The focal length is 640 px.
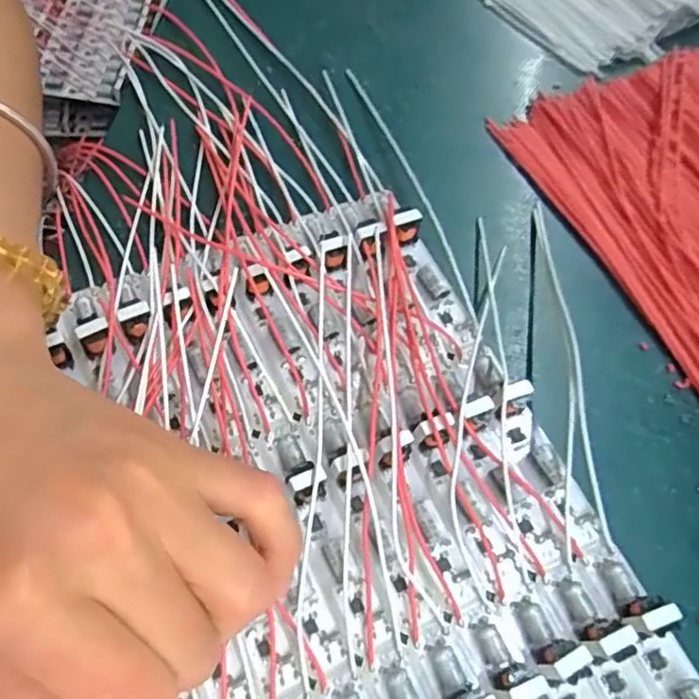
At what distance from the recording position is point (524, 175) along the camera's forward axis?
28.1cm

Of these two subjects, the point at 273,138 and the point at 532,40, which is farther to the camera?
the point at 532,40

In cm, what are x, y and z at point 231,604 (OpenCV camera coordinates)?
(-2.9, 6.2, 15.2)

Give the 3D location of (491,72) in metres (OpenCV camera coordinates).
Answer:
(0.060, -0.121, 0.301)

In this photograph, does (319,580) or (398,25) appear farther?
(398,25)

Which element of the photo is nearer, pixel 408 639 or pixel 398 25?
pixel 408 639

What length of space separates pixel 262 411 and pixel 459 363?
7.3 centimetres

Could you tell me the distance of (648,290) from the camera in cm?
25.8

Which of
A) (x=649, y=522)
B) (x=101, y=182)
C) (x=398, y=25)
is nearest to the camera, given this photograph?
(x=649, y=522)

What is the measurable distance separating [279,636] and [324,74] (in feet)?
0.747

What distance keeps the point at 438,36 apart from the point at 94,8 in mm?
349

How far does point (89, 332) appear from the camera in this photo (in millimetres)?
206

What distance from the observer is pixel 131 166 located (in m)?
0.251

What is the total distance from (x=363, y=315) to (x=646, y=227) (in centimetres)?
11.8

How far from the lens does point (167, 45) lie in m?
0.281

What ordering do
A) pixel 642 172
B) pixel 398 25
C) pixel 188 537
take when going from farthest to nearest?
pixel 398 25, pixel 642 172, pixel 188 537

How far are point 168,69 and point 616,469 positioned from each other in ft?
0.773

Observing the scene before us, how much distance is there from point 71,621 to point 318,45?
26.3cm

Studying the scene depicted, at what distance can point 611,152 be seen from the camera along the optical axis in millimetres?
281

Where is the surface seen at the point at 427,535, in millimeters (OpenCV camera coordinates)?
(23, 57, 200)

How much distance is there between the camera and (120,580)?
0.134 metres

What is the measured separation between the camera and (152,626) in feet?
0.457

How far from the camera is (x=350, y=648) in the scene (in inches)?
7.36
